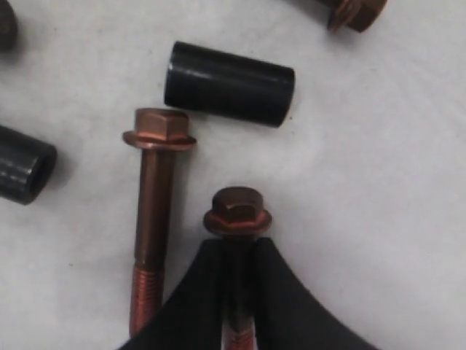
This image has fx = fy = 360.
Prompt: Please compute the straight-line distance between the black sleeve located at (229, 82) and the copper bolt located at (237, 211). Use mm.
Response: 35 millimetres

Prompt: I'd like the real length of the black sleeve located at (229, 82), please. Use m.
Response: 0.033 metres

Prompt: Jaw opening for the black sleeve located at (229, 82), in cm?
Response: 1.6 centimetres

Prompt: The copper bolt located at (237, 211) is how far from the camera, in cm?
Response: 9.8 centimetres

